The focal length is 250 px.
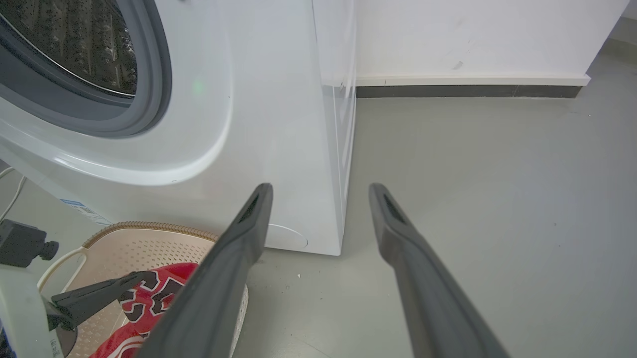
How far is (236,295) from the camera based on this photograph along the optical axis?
2.81 inches

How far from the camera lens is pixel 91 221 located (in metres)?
0.64

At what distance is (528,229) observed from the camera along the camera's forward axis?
484mm

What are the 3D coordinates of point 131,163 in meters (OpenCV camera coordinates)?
(-0.284, -0.019, 0.373)

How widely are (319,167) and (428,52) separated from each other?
64.8 cm

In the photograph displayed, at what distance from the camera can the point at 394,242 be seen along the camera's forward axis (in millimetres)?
85

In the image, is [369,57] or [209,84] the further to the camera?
[369,57]

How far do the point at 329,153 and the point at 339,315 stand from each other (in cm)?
32.2

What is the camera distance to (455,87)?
767 millimetres

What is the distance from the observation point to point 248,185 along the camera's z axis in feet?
1.09

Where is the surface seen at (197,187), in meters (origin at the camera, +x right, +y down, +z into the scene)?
(-0.174, 0.017, 0.357)

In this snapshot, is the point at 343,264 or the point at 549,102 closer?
the point at 343,264

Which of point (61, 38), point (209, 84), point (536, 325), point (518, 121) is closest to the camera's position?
point (209, 84)

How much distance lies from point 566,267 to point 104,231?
2.763 ft

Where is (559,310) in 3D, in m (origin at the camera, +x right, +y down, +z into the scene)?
(0.409, 0.227, 0.387)

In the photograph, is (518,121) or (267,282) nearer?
(267,282)

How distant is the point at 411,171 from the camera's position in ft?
2.05

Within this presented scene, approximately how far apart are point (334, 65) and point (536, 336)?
51.5 centimetres

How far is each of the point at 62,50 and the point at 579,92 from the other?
130.4cm

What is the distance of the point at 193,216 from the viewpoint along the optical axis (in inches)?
17.23

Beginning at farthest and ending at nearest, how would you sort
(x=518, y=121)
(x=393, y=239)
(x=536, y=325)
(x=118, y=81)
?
(x=518, y=121)
(x=118, y=81)
(x=536, y=325)
(x=393, y=239)

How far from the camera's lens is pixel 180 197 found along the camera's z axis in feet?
1.28

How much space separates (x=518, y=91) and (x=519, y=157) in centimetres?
27.5
